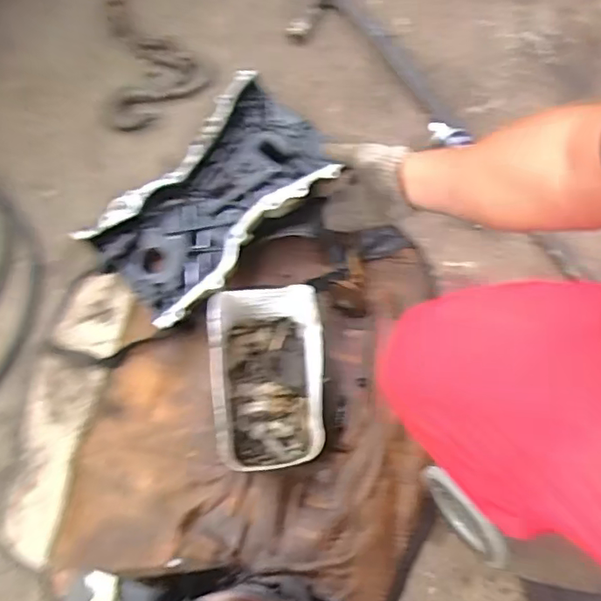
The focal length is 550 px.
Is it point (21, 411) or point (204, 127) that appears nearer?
point (21, 411)

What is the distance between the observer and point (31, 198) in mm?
850

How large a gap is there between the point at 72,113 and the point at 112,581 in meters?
0.785

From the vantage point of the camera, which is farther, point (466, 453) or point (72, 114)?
point (72, 114)

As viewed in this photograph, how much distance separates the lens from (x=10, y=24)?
98.8cm

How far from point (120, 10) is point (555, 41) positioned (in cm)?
78.6

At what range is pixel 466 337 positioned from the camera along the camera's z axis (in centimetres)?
43.6

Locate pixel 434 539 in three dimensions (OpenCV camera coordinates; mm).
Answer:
(163, 291, 675)

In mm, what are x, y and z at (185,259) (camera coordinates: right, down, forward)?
(-160, -58, 773)

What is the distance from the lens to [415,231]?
0.822 metres

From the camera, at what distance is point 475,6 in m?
1.006

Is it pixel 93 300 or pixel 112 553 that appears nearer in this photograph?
pixel 112 553

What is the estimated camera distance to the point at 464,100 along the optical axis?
929 mm

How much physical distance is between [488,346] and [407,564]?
0.373m

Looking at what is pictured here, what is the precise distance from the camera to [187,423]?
718mm

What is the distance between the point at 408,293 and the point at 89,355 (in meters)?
0.444

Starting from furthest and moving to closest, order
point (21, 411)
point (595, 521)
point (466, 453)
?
point (21, 411) → point (466, 453) → point (595, 521)

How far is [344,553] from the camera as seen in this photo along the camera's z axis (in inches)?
25.80

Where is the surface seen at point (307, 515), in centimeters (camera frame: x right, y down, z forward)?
(0.8, 26.1, 67.1)

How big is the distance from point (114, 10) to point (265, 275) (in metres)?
0.609

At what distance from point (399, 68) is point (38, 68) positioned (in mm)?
618

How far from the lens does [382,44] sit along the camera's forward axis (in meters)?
0.956

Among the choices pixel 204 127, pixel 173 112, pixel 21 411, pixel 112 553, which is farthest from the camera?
pixel 173 112
